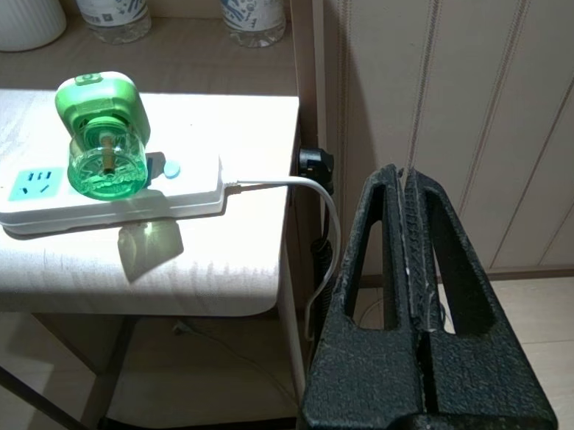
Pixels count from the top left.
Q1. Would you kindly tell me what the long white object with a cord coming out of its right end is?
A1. It is a power strip.

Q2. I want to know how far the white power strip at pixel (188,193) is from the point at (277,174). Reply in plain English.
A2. The white power strip at pixel (188,193) and the point at (277,174) sit about 7.6 cm from each other.

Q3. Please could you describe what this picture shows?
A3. A black two-fingered gripper is in front of a light-coloured table holding a white power strip with a green device containing a clear green bottle plugged into it, with plastic bottles behind and a pale panelled wall to the right.

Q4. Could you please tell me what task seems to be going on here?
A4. The gripper appears to be positioned near a small table, possibly to handle something on it, though it isn't holding anything yet.

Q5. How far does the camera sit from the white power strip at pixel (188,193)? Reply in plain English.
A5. The estimated depth of the white power strip at pixel (188,193) from the camera is 38.6 cm.

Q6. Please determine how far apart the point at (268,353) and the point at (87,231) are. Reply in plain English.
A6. The point at (87,231) lies at a distance from the point at (268,353) of about 79.1 cm.

